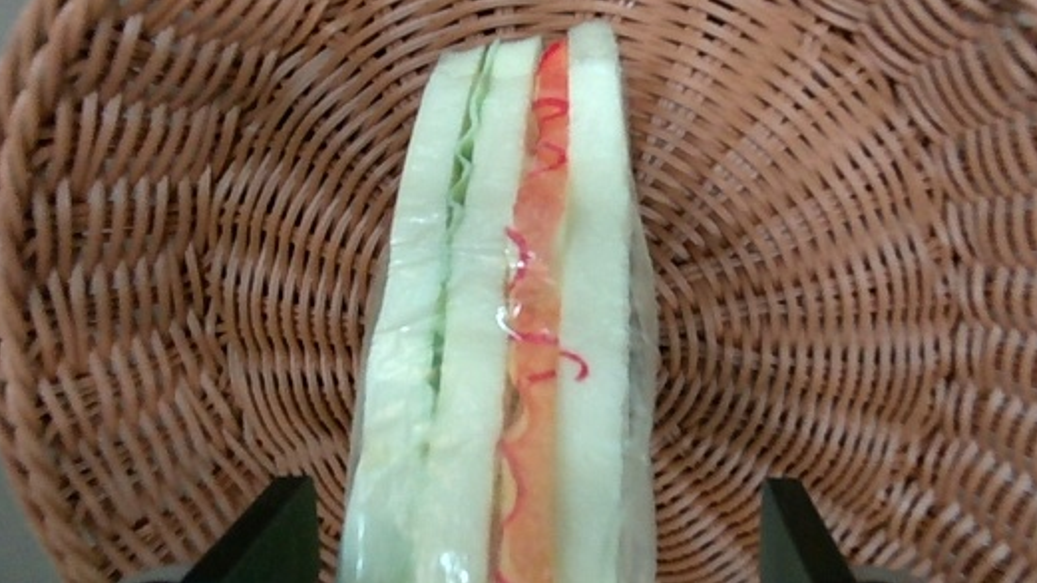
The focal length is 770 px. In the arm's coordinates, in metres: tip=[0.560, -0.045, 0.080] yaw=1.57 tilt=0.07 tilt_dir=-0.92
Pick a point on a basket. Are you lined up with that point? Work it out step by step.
Basket: pixel (916, 257)
Where the gripper would land: (545, 492)
Error right in the picture ≈ 0.096 m
Error up in the picture ≈ 0.036 m
Picture right, in the arm's axes = (cos(yaw), sin(yaw)) = (cos(1.57), sin(1.57)) = (0.001, 1.000)
Picture up, in the arm's axes = (-sin(yaw), cos(yaw)) = (-1.000, 0.001)
Move = error right * picture right + error up * picture up = 0.096 * (0.001, 1.000) + 0.036 * (-1.000, 0.001) = (-0.036, 0.096) m
Goal = tip + move = (0.560, -0.045) + (-0.036, 0.096) = (0.524, 0.051) m
Distance to move = sqrt((-0.036)^2 + 0.096^2) = 0.103 m
Lined up (within 0.02 m)? 0.103 >= 0.02, so no
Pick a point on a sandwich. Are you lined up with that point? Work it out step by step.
Sandwich: pixel (508, 416)
Where the gripper would land: (545, 492)
Error right in the picture ≈ -0.003 m
Error up in the picture ≈ 0.028 m
Picture right, in the arm's axes = (cos(yaw), sin(yaw)) = (cos(1.57), sin(1.57)) = (0.001, 1.000)
Picture up, in the arm's axes = (-sin(yaw), cos(yaw)) = (-1.000, 0.001)
Move = error right * picture right + error up * picture up = -0.003 * (0.001, 1.000) + 0.028 * (-1.000, 0.001) = (-0.028, -0.003) m
Goal = tip + move = (0.560, -0.045) + (-0.028, -0.003) = (0.532, -0.048) m
Distance to move = sqrt((-0.028)^2 + (-0.003)^2) = 0.028 m
Lined up (within 0.02 m)? 0.028 >= 0.02, so no
